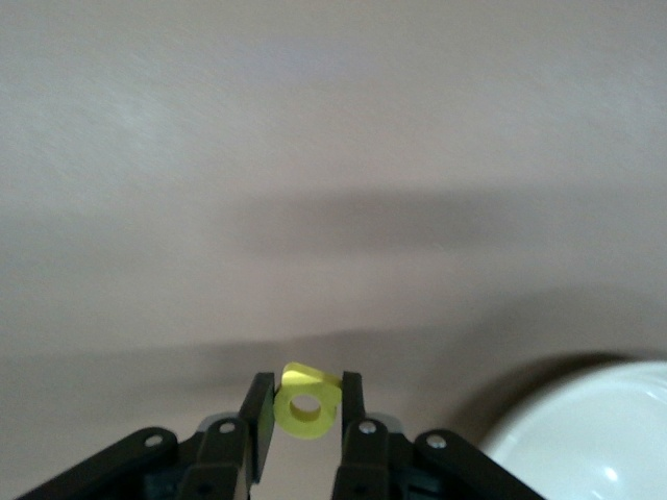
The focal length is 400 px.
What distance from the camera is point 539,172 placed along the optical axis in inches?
8.03

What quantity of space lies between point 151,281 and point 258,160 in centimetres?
8.1

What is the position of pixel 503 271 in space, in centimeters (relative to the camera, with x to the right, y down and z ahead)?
(8.9, 1.0, 21.2)

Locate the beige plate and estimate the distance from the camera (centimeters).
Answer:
(584, 438), 22.9 centimeters

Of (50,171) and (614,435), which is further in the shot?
(614,435)

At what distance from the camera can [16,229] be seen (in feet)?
0.627

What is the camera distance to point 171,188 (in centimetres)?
19.3

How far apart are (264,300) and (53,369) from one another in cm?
11.4

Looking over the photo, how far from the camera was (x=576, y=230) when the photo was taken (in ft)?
0.692

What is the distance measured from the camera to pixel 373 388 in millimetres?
220

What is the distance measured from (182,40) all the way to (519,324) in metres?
0.220

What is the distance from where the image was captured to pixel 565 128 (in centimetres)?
20.1

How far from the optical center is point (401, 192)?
0.659ft

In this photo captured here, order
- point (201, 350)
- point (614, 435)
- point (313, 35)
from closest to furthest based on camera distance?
point (313, 35) → point (201, 350) → point (614, 435)

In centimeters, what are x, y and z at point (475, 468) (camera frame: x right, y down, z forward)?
(3.4, 5.3, 9.9)

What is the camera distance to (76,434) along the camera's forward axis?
0.213 metres

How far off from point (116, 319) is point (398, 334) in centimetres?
14.5

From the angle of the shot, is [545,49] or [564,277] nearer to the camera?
[545,49]
